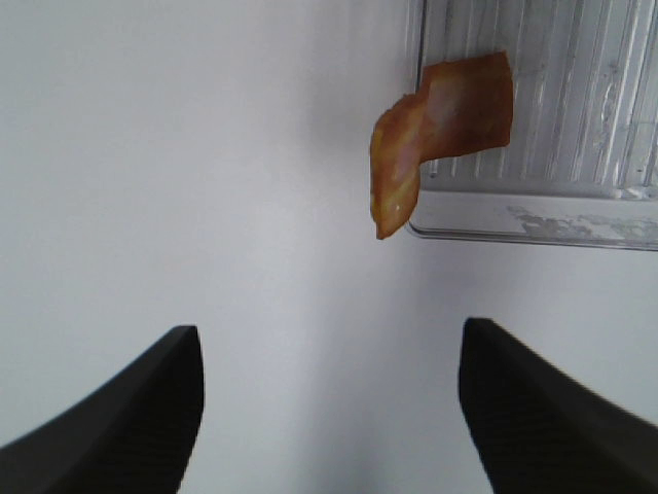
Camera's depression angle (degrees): 69
